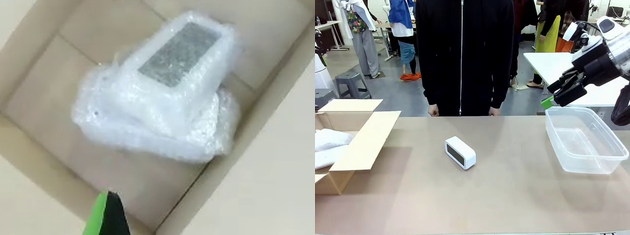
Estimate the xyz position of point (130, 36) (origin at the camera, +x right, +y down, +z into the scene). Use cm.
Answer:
(-3.3, -9.7, 50.1)

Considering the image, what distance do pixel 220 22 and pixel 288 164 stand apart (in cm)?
19.6

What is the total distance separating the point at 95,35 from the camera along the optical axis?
504 millimetres

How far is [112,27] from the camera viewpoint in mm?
501

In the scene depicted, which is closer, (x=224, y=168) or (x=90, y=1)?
(x=224, y=168)

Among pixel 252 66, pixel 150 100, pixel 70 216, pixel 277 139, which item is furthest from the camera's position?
pixel 252 66

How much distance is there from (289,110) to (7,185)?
30.0 centimetres

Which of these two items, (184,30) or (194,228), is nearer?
(194,228)

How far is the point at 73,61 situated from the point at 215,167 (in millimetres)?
213

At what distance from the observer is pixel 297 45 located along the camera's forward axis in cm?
47.5

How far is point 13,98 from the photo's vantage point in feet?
1.705

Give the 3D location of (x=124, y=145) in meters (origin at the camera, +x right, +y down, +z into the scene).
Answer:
(-0.035, 0.030, 0.455)

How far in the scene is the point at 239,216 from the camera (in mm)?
404

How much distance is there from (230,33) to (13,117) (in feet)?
0.956

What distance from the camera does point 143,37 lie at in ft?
1.638

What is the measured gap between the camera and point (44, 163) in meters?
0.486

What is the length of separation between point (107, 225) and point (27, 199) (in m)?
0.326

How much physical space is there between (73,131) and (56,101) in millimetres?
43

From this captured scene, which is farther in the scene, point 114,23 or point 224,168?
point 114,23

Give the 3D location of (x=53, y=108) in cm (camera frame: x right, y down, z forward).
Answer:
(-13.1, -1.0, 51.6)

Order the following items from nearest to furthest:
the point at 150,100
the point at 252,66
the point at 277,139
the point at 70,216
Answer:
the point at 150,100 < the point at 277,139 < the point at 70,216 < the point at 252,66

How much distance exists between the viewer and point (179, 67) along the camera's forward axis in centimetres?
39.4

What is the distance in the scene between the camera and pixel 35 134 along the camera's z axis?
521mm
